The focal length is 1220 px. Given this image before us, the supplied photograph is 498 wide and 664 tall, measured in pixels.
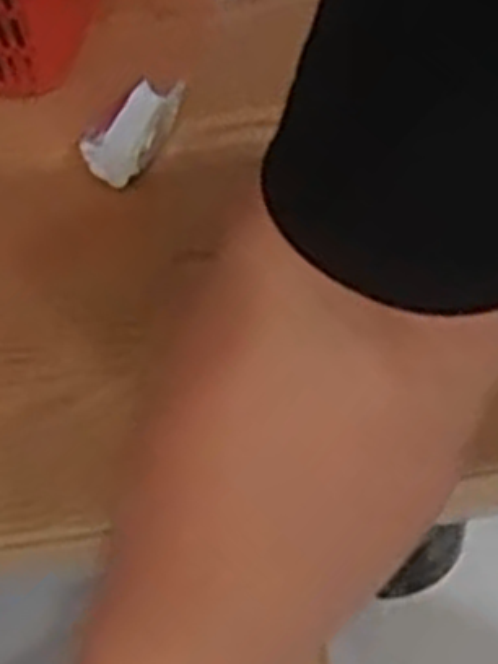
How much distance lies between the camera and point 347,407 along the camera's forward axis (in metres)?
0.355

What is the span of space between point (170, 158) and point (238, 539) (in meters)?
0.375

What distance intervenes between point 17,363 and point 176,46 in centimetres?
32.3

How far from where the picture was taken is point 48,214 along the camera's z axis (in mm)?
668

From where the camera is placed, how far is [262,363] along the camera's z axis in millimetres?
346

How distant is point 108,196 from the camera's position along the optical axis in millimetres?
675

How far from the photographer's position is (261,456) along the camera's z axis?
0.355 m

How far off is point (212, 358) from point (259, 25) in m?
0.568

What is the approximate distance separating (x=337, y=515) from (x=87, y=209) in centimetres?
33.9

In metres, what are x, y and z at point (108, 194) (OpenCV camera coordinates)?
(-0.078, -0.077, 0.676)

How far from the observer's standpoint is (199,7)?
84.2 cm

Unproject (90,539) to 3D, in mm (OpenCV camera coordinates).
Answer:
(-68, 88, 530)

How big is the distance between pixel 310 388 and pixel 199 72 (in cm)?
52.7

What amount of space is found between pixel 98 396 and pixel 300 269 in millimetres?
250

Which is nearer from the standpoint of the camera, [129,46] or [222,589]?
[222,589]

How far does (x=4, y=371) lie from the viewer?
0.585m

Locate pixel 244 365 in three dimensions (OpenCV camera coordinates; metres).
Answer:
(-0.001, 0.009, 0.348)

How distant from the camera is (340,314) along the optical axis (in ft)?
1.113

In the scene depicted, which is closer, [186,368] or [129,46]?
[186,368]

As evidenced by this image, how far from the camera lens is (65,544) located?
0.531 meters
